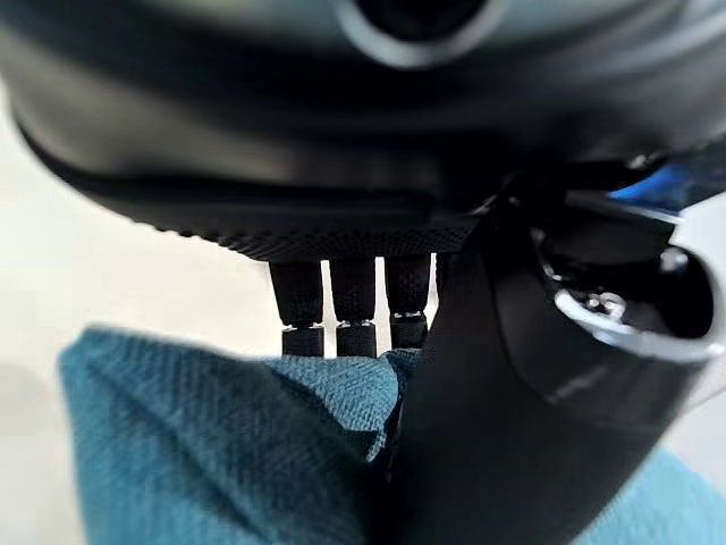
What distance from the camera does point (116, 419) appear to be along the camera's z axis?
0.213ft

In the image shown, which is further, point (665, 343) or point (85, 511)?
point (85, 511)

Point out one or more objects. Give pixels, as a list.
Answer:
- blue cloth (228, 443)

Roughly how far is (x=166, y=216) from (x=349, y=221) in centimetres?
3.6

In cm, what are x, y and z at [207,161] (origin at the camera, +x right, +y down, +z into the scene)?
(-2.8, -2.0, 5.6)

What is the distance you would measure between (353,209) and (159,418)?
5.3cm

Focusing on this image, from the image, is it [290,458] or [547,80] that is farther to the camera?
[290,458]

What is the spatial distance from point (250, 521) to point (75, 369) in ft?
0.165

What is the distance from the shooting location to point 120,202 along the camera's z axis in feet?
0.209

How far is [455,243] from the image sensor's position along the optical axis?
3.34 inches

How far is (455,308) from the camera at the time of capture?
66mm

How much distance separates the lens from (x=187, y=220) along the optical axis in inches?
2.75

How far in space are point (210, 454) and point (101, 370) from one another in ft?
0.090

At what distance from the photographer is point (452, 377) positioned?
0.215 ft

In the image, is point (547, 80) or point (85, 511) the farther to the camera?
point (85, 511)

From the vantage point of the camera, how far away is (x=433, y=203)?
6.6 centimetres

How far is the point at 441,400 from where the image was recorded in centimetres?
6.8

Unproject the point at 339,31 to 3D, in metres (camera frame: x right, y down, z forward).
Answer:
(-0.005, -0.029, 0.039)
